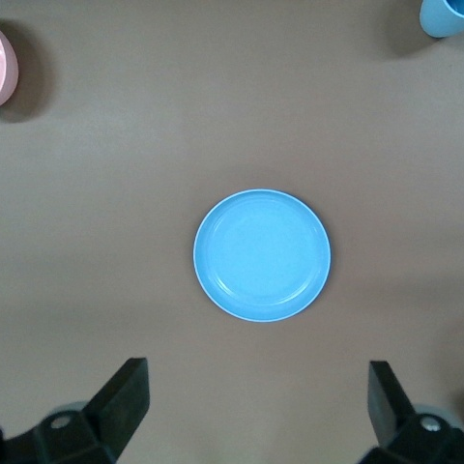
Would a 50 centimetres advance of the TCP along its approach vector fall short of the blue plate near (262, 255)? Nope.
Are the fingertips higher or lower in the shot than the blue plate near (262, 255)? Lower.
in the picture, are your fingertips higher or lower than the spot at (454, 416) Higher.
